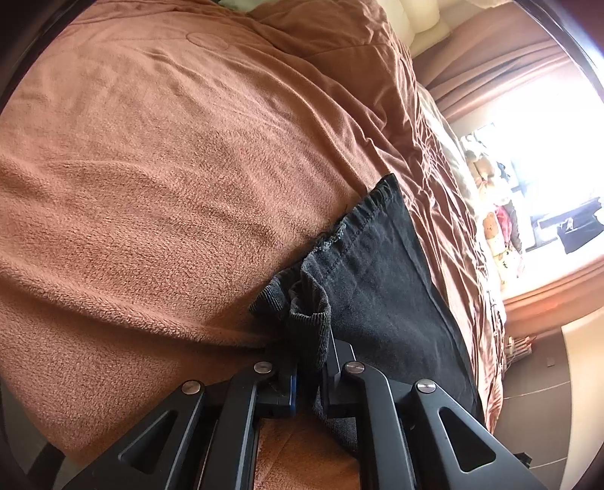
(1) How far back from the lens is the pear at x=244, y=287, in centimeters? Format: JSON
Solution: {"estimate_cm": null}
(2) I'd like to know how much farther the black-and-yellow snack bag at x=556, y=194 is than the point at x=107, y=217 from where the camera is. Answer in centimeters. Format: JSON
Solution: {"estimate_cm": null}
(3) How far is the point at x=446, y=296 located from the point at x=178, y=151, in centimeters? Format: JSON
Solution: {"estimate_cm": 38.5}
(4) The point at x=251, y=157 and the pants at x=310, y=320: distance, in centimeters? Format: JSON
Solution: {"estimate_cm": 11.3}
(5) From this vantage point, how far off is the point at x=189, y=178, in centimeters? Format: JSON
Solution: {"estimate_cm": 10.4}
